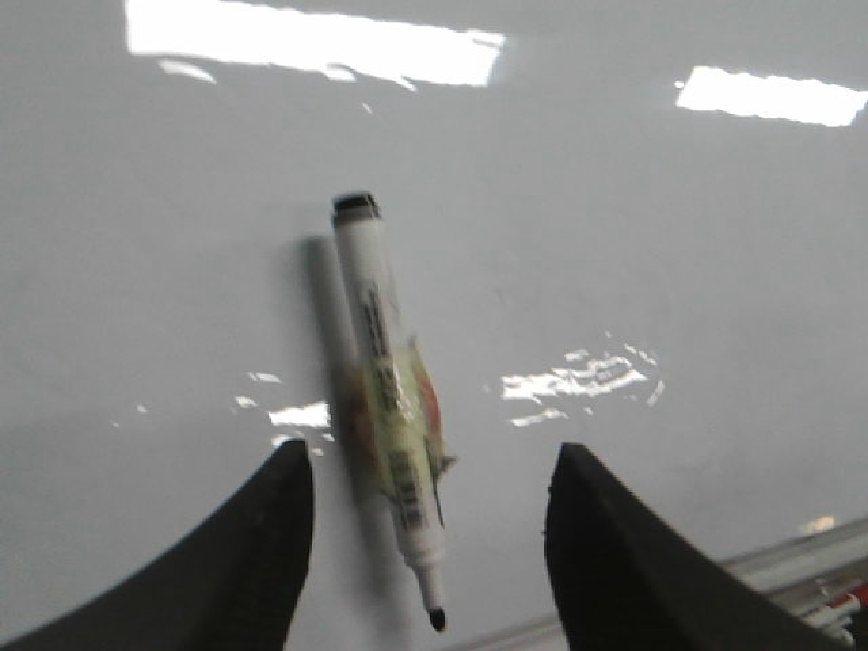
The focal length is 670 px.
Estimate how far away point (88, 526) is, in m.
0.187
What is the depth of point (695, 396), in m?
0.299
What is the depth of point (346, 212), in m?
0.205
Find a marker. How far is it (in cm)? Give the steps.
Pixel: (411, 461)
Endpoints: (346, 195), (444, 596)
Size in pixels = sqrt((444 - 346)**2 + (596 - 195)**2) = 413 px
True size ~ 13.1 cm
Distance from the camera = focal length * true size / size in pixels = 670 * 13.1 / 413 = 21.3 cm
